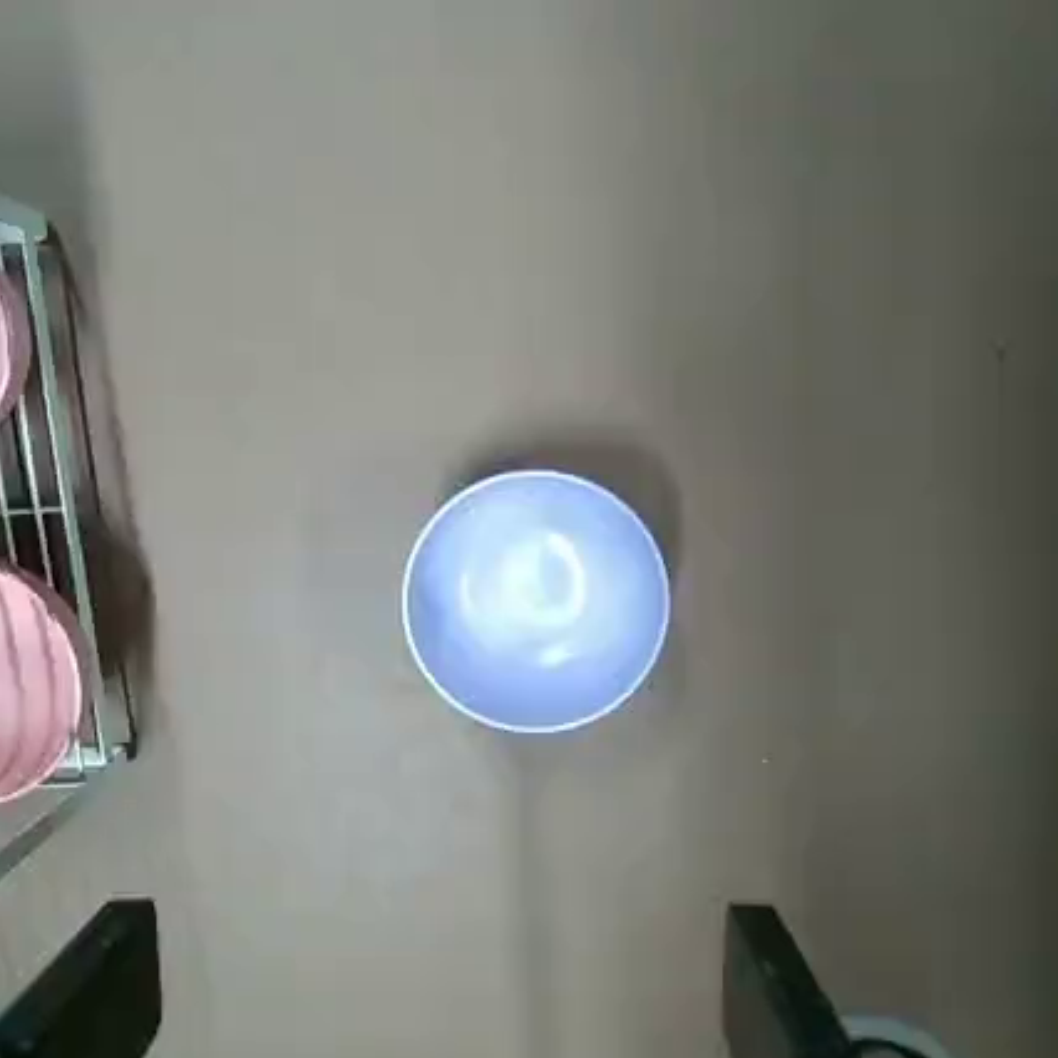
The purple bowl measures 137 millimeters across.
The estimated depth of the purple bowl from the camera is 529 millimeters.
